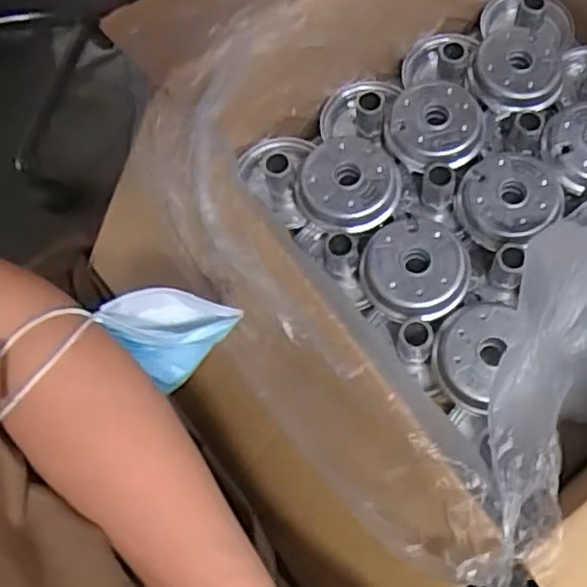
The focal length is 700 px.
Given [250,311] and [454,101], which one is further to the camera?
[454,101]

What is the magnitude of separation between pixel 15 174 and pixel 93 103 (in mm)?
214

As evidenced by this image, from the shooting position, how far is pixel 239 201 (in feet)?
1.609

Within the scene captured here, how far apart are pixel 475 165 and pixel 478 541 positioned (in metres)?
0.329

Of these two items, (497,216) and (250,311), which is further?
(497,216)

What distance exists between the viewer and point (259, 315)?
510 millimetres

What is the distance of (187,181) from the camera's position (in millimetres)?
506

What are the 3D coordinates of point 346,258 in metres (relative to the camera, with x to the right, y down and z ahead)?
(0.045, -0.029, 0.581)

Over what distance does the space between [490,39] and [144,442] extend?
48.7 centimetres

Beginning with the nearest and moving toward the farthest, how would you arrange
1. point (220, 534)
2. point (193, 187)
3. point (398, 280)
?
1. point (220, 534)
2. point (193, 187)
3. point (398, 280)

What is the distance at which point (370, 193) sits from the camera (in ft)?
1.928

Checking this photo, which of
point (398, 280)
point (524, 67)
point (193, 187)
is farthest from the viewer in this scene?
point (524, 67)

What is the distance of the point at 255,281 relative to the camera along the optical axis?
0.494 metres

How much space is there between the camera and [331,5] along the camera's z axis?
55.9cm

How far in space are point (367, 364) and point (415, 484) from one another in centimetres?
7.9

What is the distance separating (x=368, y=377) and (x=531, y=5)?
0.439 m

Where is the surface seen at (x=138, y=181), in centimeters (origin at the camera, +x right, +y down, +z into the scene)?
(-11.7, -8.8, 57.2)

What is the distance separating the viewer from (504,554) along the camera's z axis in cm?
38.9

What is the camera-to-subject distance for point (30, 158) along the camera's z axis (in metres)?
1.533

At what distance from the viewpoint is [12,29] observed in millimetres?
1452

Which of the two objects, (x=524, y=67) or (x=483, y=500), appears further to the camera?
(x=524, y=67)

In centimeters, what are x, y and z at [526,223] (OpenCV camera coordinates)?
(19.7, -5.9, 56.7)

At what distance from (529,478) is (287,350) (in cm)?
19.1
